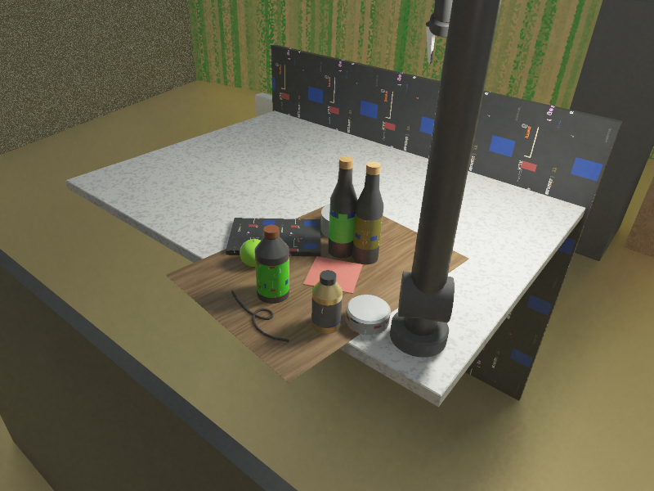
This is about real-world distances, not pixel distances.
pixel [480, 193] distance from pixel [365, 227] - 532 mm
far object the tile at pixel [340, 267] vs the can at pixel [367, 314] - the tile
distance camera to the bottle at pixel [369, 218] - 1064 mm
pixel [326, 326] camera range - 925 mm
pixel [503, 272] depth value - 1123 mm
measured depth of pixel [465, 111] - 694 mm
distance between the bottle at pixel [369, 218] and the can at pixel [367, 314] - 228 mm
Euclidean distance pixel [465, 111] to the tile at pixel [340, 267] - 507 mm
